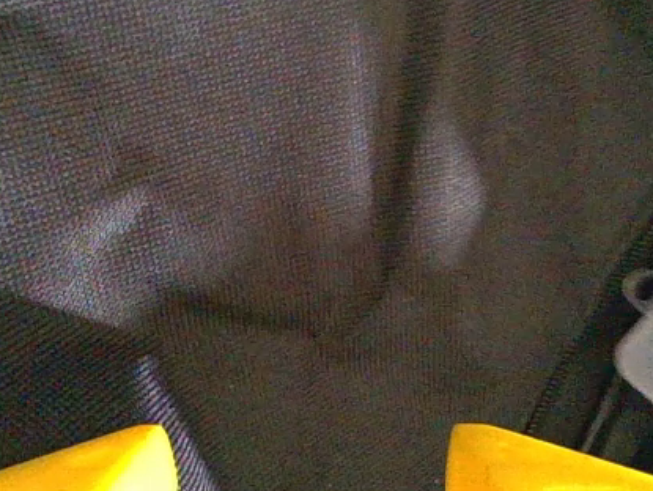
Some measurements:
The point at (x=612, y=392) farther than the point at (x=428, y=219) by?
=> about 3 centimetres
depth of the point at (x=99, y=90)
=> about 9 centimetres
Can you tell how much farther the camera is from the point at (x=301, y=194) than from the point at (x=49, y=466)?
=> about 3 centimetres
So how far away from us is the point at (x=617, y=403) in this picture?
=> about 16 centimetres
